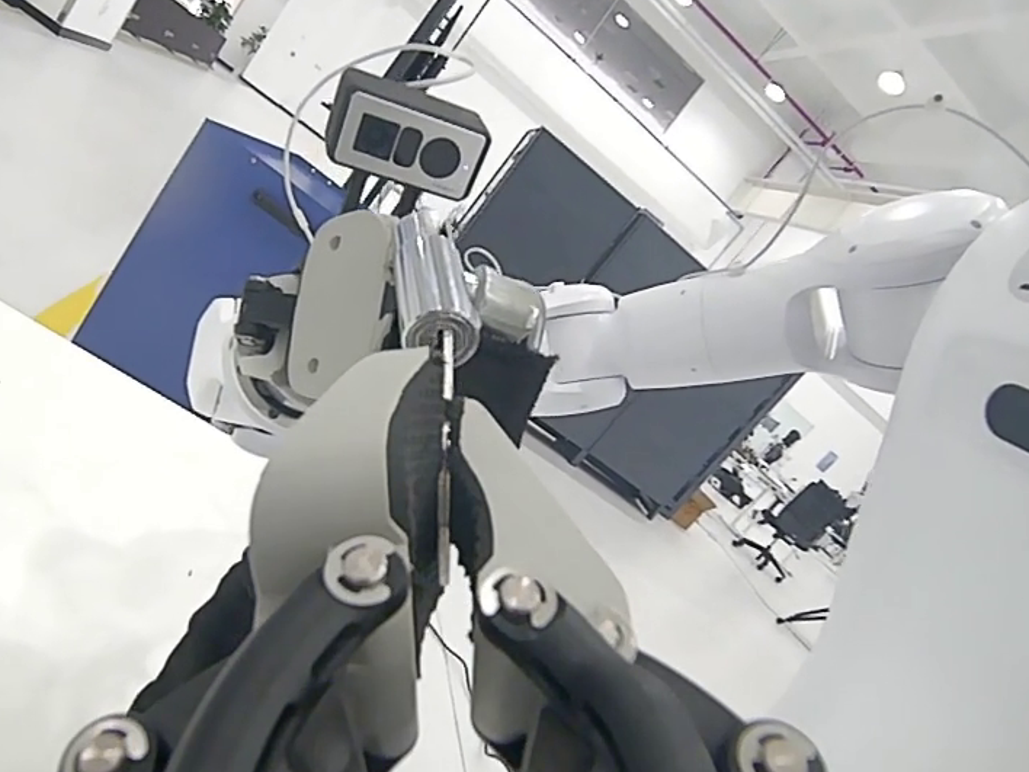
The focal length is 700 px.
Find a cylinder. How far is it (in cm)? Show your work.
Pixel: (432, 279)
Endpoints: (395, 293), (466, 286)
Apparent size = sqrt((466 - 395)^2 + (293 - 286)^2) = 71 px
Physical size ≈ 1.8 cm
Distance from the camera = focal length * physical size / apparent size = 700 * 1.8 / 71 = 17.7 cm
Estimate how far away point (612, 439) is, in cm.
424.0
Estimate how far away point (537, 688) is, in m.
0.08
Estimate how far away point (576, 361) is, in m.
0.61
